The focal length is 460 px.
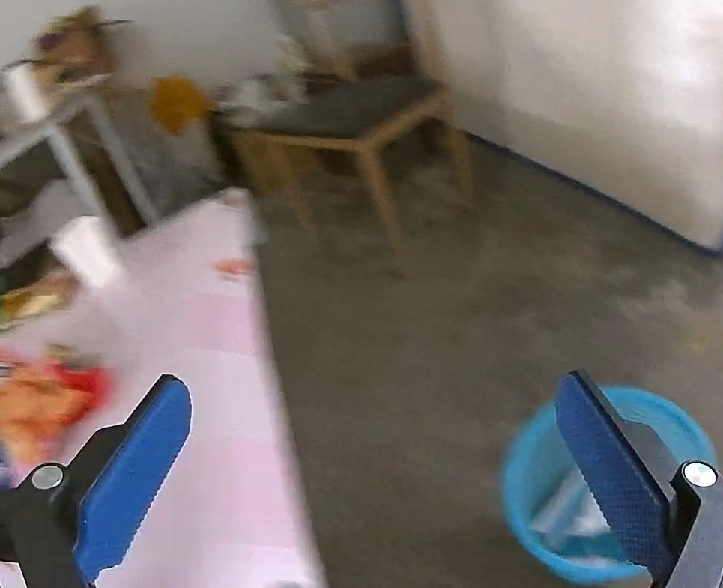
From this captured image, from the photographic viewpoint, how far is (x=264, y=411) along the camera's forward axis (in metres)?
0.361

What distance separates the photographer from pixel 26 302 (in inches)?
24.32

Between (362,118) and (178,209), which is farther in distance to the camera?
(178,209)

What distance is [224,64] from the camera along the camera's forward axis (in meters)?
2.133

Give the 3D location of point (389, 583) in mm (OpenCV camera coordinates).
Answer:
(40, 464, 633)

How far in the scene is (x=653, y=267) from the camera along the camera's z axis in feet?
3.099

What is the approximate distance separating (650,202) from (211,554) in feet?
4.000

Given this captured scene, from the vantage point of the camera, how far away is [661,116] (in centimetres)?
86.6

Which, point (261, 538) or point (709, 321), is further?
point (709, 321)

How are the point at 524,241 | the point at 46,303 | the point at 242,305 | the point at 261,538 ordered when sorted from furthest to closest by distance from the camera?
1. the point at 524,241
2. the point at 46,303
3. the point at 242,305
4. the point at 261,538

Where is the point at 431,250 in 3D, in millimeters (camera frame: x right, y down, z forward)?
(195, -121, 1267)

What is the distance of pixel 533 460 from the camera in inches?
20.50

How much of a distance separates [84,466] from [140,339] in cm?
45.8

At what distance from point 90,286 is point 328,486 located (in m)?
0.537

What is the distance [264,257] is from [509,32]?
1074 millimetres

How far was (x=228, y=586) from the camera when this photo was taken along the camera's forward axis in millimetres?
250

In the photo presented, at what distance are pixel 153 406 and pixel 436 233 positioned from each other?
4.180 feet

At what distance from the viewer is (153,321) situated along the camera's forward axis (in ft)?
1.640

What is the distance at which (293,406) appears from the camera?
975 mm

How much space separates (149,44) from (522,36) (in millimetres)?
1847

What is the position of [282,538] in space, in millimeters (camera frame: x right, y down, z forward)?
(-53, 162, 272)

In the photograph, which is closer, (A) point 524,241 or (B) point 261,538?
(B) point 261,538

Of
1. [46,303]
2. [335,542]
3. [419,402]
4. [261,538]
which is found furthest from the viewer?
[419,402]
